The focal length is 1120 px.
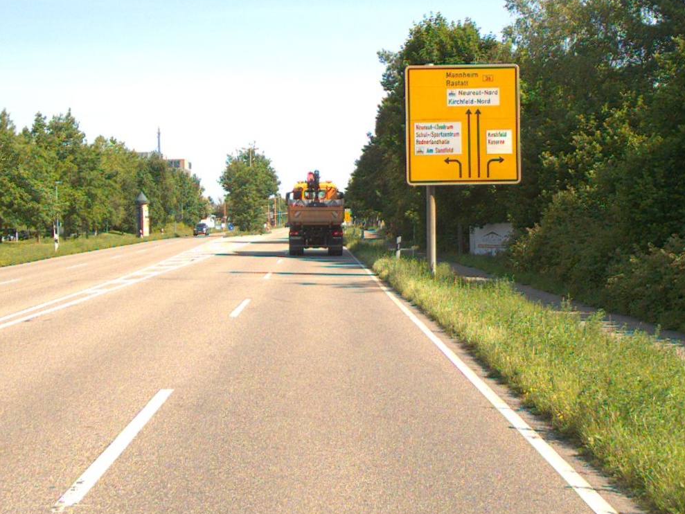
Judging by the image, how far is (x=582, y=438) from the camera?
7851mm

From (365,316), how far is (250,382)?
7.43m

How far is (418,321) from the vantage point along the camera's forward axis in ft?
56.6

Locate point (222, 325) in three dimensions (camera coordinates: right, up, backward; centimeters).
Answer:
(-174, -95, -1631)

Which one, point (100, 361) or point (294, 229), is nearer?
point (100, 361)

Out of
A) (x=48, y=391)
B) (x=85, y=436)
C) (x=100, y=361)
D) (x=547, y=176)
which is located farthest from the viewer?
(x=547, y=176)

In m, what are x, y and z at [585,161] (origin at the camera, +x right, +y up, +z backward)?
(7.27, 2.74, -33.41)

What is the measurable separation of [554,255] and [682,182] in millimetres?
7091

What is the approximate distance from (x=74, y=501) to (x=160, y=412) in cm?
275

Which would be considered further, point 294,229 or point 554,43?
point 294,229

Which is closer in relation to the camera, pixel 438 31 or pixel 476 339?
pixel 476 339

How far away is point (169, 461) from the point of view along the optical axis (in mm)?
7141

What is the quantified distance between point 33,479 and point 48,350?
22.1 feet

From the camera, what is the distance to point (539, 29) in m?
46.9

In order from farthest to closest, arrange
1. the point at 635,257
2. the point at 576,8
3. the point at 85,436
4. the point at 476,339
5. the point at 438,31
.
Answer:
the point at 438,31 > the point at 576,8 > the point at 635,257 > the point at 476,339 > the point at 85,436

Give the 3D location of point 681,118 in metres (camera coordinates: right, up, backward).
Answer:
(6.93, 2.68, -22.73)

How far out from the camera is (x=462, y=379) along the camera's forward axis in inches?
426

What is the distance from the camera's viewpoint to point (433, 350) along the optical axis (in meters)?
13.2

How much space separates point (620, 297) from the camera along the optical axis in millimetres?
20632

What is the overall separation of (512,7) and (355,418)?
40.9 metres

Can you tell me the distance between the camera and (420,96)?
31.6 m

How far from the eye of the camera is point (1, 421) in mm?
8490

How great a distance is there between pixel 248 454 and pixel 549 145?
28.7 m
